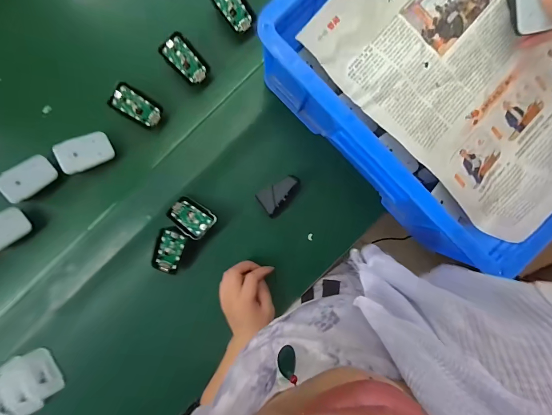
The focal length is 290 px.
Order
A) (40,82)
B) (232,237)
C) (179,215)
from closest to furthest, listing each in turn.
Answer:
(179,215), (232,237), (40,82)

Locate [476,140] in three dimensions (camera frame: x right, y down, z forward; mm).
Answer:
(255, -85, 376)

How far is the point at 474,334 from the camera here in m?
0.194

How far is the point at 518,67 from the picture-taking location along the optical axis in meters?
0.368

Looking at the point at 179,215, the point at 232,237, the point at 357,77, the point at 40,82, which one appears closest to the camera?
the point at 357,77

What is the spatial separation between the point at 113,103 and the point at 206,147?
0.139 meters

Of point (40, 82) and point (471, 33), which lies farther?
point (40, 82)

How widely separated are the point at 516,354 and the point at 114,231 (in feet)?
1.591

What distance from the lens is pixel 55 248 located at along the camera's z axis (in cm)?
44.2

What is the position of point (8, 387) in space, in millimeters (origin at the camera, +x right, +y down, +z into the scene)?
(-369, 248, 406)

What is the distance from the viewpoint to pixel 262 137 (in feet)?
1.461

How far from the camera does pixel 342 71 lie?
13.70 inches

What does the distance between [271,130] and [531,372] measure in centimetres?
38.0

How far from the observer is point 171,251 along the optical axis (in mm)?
418

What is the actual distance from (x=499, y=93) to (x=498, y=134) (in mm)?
51

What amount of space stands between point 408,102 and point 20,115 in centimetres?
75.2

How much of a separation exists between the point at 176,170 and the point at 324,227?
25.0 centimetres

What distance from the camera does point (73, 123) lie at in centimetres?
81.5

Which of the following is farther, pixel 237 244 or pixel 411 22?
pixel 237 244

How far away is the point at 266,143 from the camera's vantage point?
447 mm

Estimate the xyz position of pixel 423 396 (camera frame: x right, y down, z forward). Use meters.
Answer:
(0.081, 0.104, 0.163)

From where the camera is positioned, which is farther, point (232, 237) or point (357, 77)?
point (232, 237)

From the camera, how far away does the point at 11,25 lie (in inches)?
21.43
